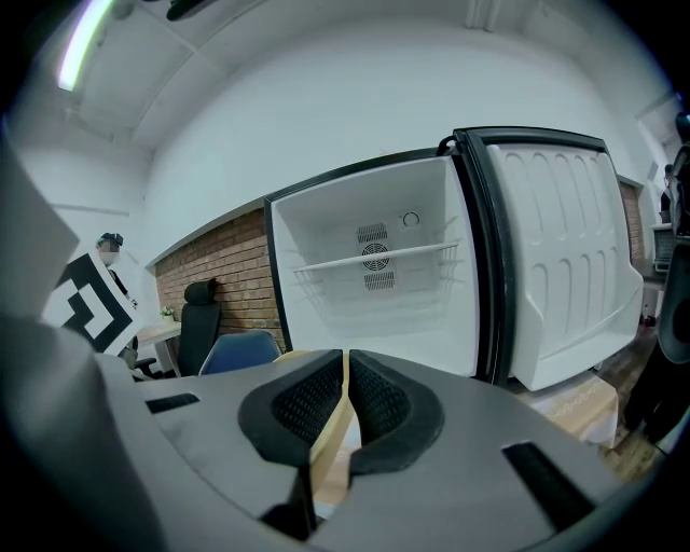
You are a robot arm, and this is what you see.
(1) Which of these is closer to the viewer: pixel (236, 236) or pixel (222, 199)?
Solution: pixel (222, 199)
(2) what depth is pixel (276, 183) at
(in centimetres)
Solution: 67.0 cm
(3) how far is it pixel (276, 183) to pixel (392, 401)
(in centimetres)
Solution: 84.1 cm
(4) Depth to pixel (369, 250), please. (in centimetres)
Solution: 49.9 cm
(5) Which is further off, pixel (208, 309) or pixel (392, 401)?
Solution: pixel (208, 309)
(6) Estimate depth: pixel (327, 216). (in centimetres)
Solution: 46.5 cm
